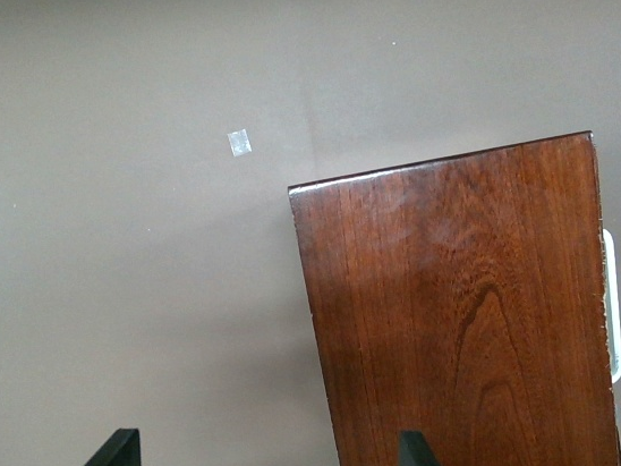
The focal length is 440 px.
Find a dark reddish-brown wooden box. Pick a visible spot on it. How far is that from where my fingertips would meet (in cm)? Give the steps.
Where the fingertips would meet: at (270, 440), depth ~ 16.4 cm
Dark reddish-brown wooden box: at (459, 339), depth ~ 38.7 cm
Ahead = object depth - fingertip depth = 38.7 - 16.4 = 22.3 cm
Right of the fingertips ~ 15.3 cm
Down from the fingertips ~ -0.5 cm
Distance = sqrt(ahead**2 + right**2 + down**2) = sqrt(22.3**2 + 15.3**2 + (-0.5)**2) = 27.0 cm
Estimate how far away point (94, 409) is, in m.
0.626
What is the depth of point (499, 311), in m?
0.383
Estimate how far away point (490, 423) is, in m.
0.399
